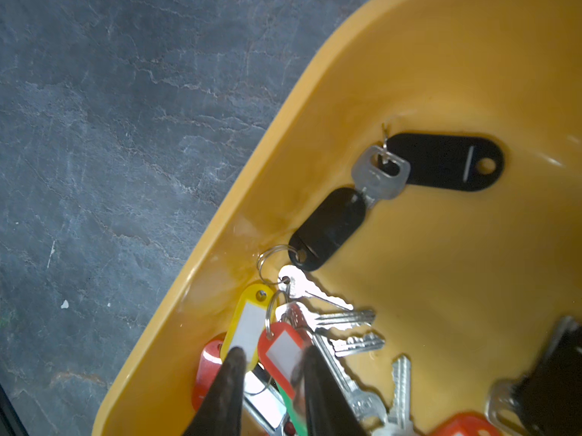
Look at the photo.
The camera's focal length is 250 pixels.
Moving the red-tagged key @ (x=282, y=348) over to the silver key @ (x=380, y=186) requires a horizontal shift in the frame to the right.
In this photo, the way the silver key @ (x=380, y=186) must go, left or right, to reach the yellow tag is left.
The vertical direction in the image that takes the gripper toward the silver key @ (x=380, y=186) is up.
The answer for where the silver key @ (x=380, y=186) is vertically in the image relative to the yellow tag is up.
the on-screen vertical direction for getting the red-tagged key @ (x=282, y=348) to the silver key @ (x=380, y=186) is up
